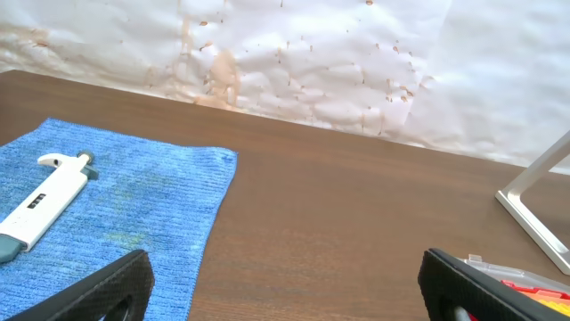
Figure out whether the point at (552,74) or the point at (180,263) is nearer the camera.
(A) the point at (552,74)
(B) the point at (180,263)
(B)
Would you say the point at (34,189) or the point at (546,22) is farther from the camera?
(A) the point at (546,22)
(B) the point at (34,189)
(A)
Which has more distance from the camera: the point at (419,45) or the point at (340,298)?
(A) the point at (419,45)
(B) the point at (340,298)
(A)
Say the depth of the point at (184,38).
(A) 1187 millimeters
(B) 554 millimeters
(B)
